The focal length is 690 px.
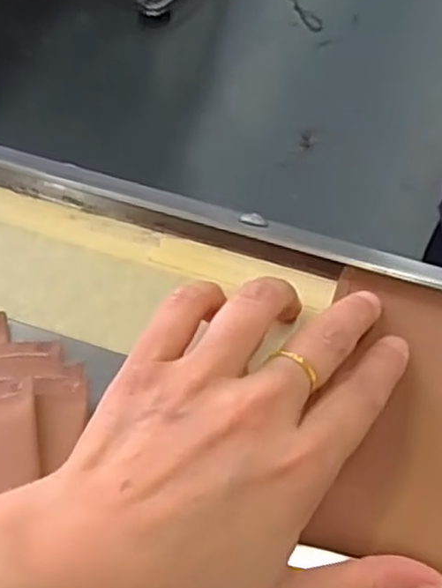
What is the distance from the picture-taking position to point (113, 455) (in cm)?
20.0

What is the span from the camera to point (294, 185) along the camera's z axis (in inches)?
61.62

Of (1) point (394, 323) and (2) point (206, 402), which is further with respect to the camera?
(1) point (394, 323)

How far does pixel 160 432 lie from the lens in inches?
7.93

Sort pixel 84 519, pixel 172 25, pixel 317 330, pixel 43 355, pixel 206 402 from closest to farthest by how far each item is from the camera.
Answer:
pixel 84 519 → pixel 206 402 → pixel 317 330 → pixel 43 355 → pixel 172 25

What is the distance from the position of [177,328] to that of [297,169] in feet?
4.524

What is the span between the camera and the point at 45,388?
0.246 m

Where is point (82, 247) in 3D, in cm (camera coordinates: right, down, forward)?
(-5.9, -1.9, 29.6)

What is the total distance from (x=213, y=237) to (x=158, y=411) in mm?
111

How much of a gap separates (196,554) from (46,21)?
186.0 cm

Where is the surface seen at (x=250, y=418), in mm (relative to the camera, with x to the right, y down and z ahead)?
(9, 37, 203)

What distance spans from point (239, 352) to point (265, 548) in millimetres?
62

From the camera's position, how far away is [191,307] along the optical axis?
0.752ft

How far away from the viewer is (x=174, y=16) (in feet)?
5.897

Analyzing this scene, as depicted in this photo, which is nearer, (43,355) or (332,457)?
(332,457)

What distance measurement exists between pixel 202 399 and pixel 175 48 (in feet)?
5.479

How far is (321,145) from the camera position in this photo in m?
1.601

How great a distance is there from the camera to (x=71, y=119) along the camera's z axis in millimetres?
1588

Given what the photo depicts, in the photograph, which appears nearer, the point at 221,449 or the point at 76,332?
the point at 221,449

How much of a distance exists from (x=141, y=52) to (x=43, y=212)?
5.119ft

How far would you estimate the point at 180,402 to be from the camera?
8.11 inches

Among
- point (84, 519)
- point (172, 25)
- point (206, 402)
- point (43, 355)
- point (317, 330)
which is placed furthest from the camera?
point (172, 25)

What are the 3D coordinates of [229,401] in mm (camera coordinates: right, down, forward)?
(3, 32, 206)
